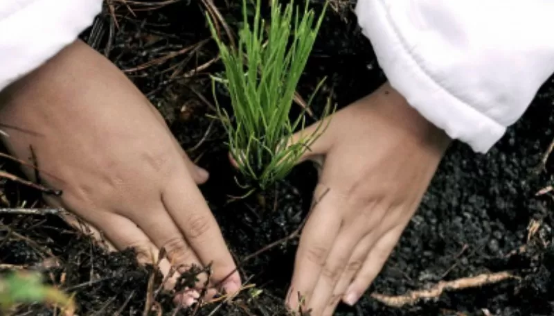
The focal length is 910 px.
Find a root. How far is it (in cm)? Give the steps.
Pixel: (442, 288)
Opposite edges: (371, 296), (514, 276)
Span in pixels = √((514 − 371)² + (296 − 276)²) = 144 px
Physical span ≈ 8.8 cm
Depth = focal length × physical span ÷ span in pixels = 910 × 8.8 ÷ 144 = 55.6 cm
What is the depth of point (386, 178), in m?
0.526
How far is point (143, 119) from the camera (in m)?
0.490
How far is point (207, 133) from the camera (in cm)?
54.3
